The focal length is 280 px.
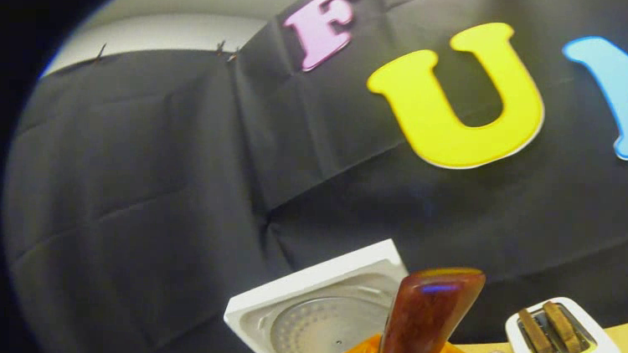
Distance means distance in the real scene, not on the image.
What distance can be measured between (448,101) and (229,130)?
64.0cm

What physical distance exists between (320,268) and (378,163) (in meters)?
0.375

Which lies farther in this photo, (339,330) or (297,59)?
(297,59)

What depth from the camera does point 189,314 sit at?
0.738m

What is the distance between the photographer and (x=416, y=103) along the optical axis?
1.675 ft

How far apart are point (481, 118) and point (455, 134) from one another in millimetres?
63

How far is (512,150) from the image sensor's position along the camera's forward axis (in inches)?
15.36

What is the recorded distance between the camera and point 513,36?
0.366 metres

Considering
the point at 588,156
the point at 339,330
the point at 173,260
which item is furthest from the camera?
the point at 173,260

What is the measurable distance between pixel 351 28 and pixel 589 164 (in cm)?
67.6

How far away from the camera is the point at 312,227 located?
68.9 cm

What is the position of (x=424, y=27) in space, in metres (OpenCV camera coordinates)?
(0.207, -0.406, 0.499)

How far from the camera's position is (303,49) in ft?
2.463

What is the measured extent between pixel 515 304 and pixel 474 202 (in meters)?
0.279

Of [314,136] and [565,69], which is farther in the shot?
[314,136]

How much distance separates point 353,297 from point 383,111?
1.526 feet

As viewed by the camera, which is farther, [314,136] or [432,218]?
[314,136]

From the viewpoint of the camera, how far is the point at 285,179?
0.743 metres

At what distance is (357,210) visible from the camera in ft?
2.028

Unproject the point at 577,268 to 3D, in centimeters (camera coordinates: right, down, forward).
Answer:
(48.4, 18.0, 29.5)

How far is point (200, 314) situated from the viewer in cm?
75.1

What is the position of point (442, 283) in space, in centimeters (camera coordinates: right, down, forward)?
(3.3, 3.2, 6.0)

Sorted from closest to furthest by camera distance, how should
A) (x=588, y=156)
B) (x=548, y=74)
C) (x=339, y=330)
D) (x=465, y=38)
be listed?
(x=339, y=330)
(x=588, y=156)
(x=548, y=74)
(x=465, y=38)
